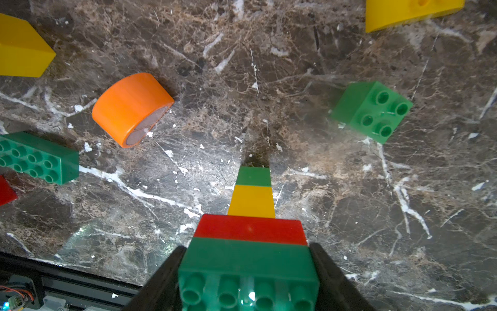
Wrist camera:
At its longest, the red oblong brick seen at (256, 229) measures roughly sixty-two millimetres.
The photo places the green foot block seen at (371, 108) at a depth of one hundred twenty-four millimetres.
Measured from the camera, the farther of the yellow block seen at (252, 203) and the green brick seen at (52, 167) is the green brick.
